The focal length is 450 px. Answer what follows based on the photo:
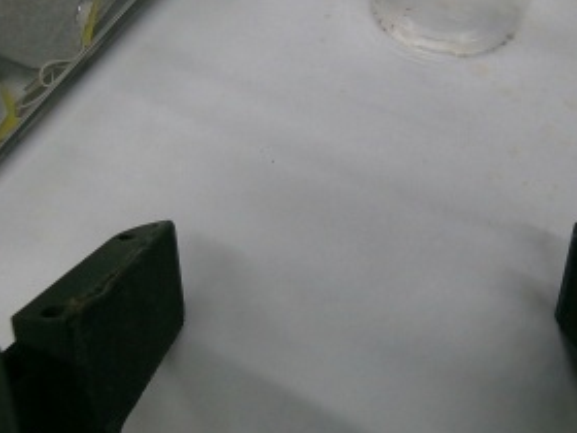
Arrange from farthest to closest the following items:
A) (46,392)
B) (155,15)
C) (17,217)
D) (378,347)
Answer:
(155,15) > (17,217) > (378,347) > (46,392)

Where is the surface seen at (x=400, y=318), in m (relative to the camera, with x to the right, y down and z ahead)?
(0.026, 0.024, 0.103)

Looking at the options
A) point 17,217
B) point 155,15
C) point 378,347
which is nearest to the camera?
point 378,347

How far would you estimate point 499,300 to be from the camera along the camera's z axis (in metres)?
0.102

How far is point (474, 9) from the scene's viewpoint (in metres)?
0.142

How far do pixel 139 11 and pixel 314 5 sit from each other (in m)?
0.057

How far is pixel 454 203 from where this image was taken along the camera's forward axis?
115 mm

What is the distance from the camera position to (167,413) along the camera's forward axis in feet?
0.321

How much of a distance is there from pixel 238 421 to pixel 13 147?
0.094m

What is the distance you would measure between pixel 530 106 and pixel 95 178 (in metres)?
0.125

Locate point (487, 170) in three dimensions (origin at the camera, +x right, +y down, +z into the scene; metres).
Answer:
(0.054, -0.013, 0.118)

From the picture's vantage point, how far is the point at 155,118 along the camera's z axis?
134 mm

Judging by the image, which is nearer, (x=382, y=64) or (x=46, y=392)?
(x=46, y=392)

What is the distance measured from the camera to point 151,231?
8.5 centimetres

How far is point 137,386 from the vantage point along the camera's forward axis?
0.247 feet

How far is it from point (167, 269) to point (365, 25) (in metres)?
0.104

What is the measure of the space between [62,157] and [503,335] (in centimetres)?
12.3

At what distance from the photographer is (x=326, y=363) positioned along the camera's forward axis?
9.9 centimetres

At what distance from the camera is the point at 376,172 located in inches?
4.75

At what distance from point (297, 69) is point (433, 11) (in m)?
0.049

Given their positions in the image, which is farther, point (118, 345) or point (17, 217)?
point (17, 217)

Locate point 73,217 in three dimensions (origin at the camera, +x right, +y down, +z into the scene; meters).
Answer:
(-0.055, 0.000, 0.121)

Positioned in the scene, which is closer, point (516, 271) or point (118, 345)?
point (118, 345)
